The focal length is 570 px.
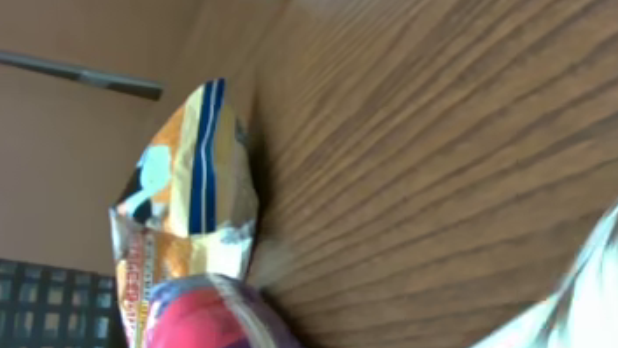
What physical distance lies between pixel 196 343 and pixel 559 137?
0.514ft

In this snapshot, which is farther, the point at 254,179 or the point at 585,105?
the point at 254,179

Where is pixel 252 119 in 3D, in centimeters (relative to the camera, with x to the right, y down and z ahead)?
(-3.5, -3.6, 39.1)

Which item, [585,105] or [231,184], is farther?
[231,184]

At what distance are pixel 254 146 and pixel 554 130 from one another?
0.265 m

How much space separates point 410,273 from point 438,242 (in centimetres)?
1.8

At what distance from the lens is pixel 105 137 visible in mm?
1116

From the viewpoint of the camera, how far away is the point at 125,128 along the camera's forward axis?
44.57 inches

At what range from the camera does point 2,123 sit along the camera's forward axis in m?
1.059

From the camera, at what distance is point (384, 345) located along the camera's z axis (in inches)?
7.41

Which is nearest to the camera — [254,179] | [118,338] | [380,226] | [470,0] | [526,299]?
[526,299]

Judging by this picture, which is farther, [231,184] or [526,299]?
[231,184]

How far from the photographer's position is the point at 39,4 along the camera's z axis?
802 mm

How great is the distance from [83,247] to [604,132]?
41.05 inches

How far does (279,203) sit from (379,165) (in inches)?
4.30

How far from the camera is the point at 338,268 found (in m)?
0.231

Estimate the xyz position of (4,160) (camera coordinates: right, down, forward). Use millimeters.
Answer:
(-502, -22, 1044)

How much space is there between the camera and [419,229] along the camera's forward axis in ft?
0.594

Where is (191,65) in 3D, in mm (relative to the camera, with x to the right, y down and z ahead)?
(-127, -122, 673)

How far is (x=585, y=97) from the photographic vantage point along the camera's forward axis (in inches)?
4.92

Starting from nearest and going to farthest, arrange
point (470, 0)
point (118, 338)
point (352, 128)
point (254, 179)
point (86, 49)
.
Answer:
point (470, 0) < point (352, 128) < point (254, 179) < point (118, 338) < point (86, 49)

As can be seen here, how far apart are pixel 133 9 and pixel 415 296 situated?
69.5 centimetres

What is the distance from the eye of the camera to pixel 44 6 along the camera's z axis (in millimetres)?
806
